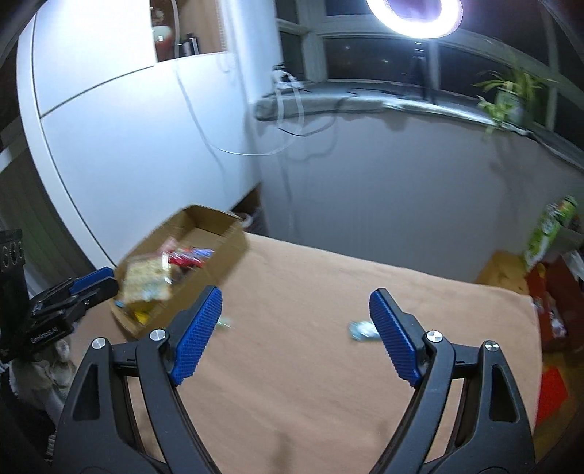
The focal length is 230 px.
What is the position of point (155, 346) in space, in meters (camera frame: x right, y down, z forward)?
(-0.050, 0.042, 0.062)

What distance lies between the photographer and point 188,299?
0.284m

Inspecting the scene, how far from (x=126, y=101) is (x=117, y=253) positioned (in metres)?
0.342

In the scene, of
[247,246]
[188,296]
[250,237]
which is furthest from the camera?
[250,237]

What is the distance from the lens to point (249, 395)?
0.209 metres

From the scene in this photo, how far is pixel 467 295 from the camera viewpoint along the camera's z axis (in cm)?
25.8

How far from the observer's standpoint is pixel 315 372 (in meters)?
0.225

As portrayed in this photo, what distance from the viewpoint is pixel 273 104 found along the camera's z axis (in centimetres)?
64.0

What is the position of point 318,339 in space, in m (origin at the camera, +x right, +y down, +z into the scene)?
(0.032, 0.138, 0.259)

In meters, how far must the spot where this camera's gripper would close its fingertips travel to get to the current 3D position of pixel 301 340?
0.167

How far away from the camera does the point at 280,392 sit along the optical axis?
0.210 metres

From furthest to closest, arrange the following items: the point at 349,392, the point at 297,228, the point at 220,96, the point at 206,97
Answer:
1. the point at 297,228
2. the point at 220,96
3. the point at 206,97
4. the point at 349,392

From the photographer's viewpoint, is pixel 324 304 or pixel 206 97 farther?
pixel 206 97

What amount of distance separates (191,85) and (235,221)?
0.425 metres

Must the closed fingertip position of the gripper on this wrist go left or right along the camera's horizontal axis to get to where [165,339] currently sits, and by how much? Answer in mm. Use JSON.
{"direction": "left", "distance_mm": 49}

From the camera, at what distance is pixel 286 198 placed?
2.889 feet

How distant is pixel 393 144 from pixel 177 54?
78.1cm

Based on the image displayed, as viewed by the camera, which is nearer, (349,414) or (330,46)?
(349,414)

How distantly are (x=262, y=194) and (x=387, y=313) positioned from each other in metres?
0.870

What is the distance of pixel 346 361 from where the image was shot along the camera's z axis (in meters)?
0.232

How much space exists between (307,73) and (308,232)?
0.974 metres

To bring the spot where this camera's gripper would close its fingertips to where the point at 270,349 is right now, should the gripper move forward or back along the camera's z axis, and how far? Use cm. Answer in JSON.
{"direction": "forward", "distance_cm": 12.6}

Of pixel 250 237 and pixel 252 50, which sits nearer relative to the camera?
pixel 250 237

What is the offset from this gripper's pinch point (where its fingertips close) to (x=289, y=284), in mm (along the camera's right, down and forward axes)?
(-7, 45, 202)

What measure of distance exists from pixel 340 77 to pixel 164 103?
3.667 ft

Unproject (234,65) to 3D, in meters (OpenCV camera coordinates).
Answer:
(-0.193, -0.543, 0.575)

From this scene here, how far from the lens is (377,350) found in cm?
23.5
